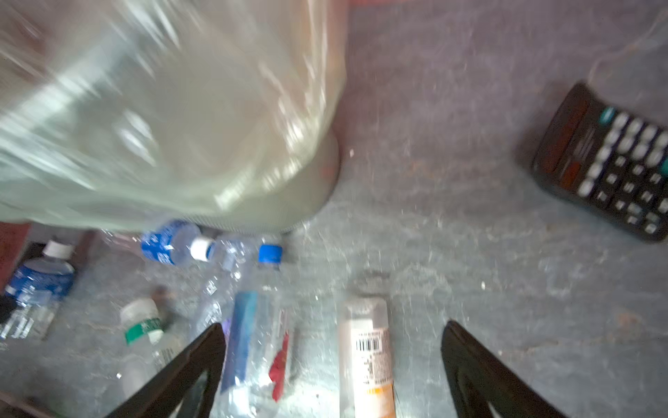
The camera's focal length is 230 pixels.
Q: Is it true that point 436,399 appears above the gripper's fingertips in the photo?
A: no
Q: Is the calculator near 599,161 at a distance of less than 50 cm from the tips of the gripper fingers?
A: yes
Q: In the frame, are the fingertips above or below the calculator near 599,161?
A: below
